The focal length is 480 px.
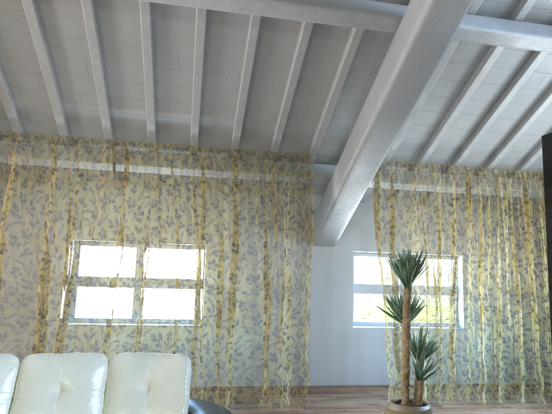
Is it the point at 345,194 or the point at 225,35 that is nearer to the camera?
the point at 225,35

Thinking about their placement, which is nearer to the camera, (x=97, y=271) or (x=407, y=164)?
(x=97, y=271)

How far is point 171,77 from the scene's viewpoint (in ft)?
14.1

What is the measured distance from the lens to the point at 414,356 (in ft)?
13.4

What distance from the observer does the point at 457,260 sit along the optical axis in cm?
1156

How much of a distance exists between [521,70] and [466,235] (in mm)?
7790

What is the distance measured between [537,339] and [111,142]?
45.5 feet

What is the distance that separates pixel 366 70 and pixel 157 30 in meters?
1.87

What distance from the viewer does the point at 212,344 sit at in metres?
9.99

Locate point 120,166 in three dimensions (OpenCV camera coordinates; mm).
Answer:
(-3431, -886, 10546)

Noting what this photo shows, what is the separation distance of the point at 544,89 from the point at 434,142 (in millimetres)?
1128

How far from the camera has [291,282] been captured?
34.3 feet

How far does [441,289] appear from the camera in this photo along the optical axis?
11342 millimetres

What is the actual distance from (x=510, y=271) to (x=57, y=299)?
10.4m

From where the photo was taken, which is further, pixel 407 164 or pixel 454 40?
pixel 407 164

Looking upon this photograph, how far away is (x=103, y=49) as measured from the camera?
13.2 feet

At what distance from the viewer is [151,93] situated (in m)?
4.37

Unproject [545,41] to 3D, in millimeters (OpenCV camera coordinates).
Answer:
(2189, -1345, 3878)

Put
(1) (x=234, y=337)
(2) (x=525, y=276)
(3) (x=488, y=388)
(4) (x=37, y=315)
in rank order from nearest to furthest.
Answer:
(1) (x=234, y=337) → (3) (x=488, y=388) → (2) (x=525, y=276) → (4) (x=37, y=315)

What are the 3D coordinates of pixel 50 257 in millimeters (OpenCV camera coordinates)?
(-4746, 1074, 10082)

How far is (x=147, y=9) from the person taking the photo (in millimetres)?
3673

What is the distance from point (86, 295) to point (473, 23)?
8563 millimetres

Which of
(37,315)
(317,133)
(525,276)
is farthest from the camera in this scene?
(37,315)
